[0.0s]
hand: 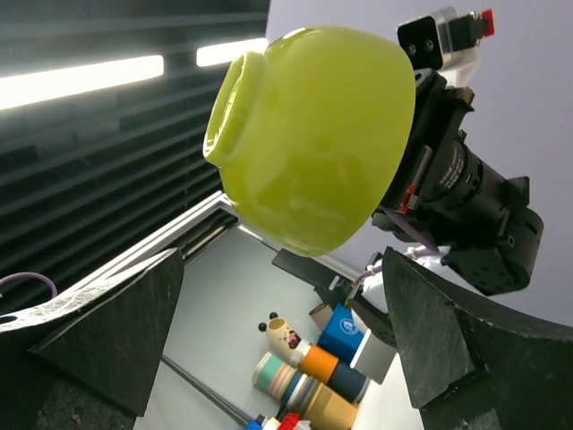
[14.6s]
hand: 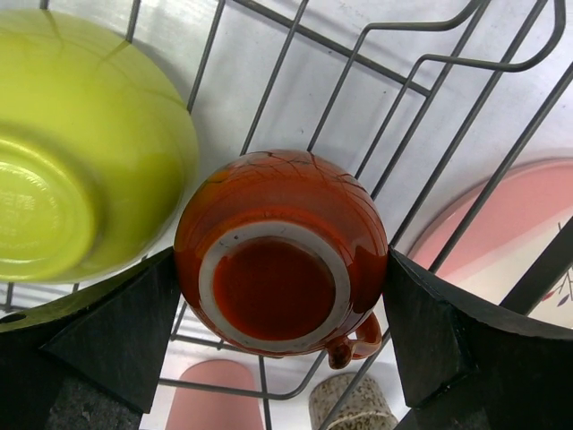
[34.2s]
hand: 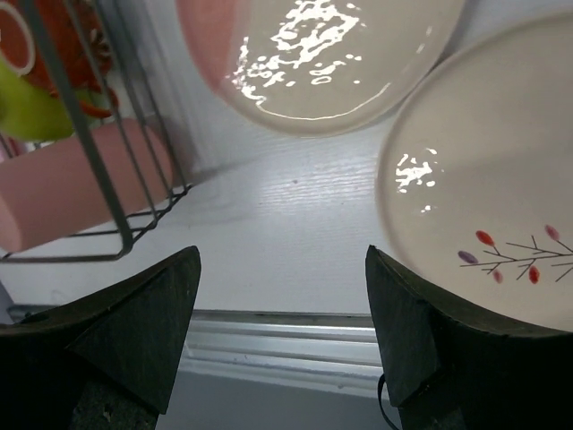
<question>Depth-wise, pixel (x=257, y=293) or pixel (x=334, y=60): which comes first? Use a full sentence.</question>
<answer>Between pixel (x=257, y=293) and pixel (x=334, y=60), the one closer to the camera is pixel (x=334, y=60).</answer>
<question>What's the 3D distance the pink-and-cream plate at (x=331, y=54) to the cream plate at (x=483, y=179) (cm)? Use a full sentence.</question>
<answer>distance from the pink-and-cream plate at (x=331, y=54) to the cream plate at (x=483, y=179) is roughly 14 centimeters</answer>
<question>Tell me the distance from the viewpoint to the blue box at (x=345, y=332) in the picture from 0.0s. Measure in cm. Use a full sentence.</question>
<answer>Looking through the camera, the blue box at (x=345, y=332) in the picture from 0.0s is about 297 centimeters away.</answer>
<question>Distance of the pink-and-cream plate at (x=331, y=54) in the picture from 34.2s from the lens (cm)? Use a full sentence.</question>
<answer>From where the picture was taken, the pink-and-cream plate at (x=331, y=54) in the picture from 34.2s is about 25 centimeters away.</answer>
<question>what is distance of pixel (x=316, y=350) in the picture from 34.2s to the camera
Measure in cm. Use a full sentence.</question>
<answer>The distance from the camera to pixel (x=316, y=350) in the picture from 34.2s comes out to 37 centimeters.</answer>
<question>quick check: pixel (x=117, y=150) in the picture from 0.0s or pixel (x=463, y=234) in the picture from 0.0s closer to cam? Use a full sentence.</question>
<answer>In the depth comparison of pixel (x=117, y=150) in the picture from 0.0s and pixel (x=463, y=234) in the picture from 0.0s, the closer one is pixel (x=463, y=234) in the picture from 0.0s.</answer>
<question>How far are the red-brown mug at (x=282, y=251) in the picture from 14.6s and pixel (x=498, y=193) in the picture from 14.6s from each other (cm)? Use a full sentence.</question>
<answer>As the crow flies, the red-brown mug at (x=282, y=251) in the picture from 14.6s to pixel (x=498, y=193) in the picture from 14.6s is 19 centimeters.</answer>
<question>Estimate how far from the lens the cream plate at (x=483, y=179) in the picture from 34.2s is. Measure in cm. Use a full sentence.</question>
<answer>From the lens, the cream plate at (x=483, y=179) in the picture from 34.2s is about 23 centimeters away.</answer>
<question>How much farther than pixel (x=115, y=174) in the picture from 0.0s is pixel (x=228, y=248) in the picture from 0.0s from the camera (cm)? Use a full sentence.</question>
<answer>The additional distance from the camera to pixel (x=228, y=248) in the picture from 0.0s, beyond pixel (x=115, y=174) in the picture from 0.0s, is 121 centimeters.</answer>
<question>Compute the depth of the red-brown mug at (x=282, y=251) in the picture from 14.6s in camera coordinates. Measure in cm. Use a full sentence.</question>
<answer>Along the camera's viewing axis, the red-brown mug at (x=282, y=251) in the picture from 14.6s is 11 centimeters out.</answer>
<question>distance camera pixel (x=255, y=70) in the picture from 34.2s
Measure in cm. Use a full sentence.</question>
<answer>Pixel (x=255, y=70) in the picture from 34.2s sits 28 centimeters from the camera.</answer>
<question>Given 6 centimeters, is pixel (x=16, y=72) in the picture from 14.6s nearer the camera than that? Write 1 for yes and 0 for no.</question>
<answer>0</answer>
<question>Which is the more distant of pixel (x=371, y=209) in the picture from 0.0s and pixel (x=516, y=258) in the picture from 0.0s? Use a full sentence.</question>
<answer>Out of pixel (x=371, y=209) in the picture from 0.0s and pixel (x=516, y=258) in the picture from 0.0s, the one further from the camera is pixel (x=516, y=258) in the picture from 0.0s.</answer>
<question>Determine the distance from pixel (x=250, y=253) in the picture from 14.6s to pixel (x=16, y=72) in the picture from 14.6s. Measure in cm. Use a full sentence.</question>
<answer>The estimated distance from pixel (x=16, y=72) in the picture from 14.6s to pixel (x=250, y=253) in the picture from 14.6s is 9 centimeters.</answer>
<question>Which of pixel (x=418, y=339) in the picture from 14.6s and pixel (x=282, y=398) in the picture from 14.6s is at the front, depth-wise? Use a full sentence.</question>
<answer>Of pixel (x=418, y=339) in the picture from 14.6s and pixel (x=282, y=398) in the picture from 14.6s, the camera is closer to pixel (x=418, y=339) in the picture from 14.6s.</answer>
